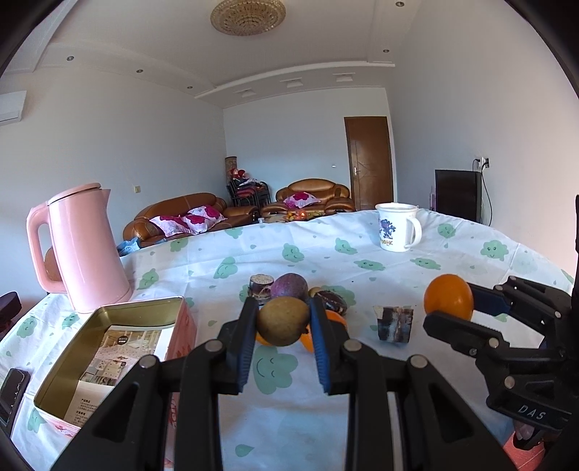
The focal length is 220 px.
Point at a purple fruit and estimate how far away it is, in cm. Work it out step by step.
Location: (288, 286)
Edges: (271, 285), (308, 287)
Apparent size = √((308 − 271)² + (287 − 285)²) = 37 px
Actual size ≈ 4.7 cm
Depth = focal length × actual size ÷ apparent size = 220 × 4.7 ÷ 37 = 27.9 cm
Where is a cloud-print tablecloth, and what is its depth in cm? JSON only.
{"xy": [362, 253], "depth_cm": 45.2}
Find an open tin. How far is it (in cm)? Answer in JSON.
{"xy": [109, 348], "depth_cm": 20.4}
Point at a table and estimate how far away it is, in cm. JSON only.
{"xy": [452, 260], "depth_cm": 34.6}
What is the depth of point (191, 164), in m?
3.447
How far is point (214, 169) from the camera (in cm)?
409.6
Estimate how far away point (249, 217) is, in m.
3.424
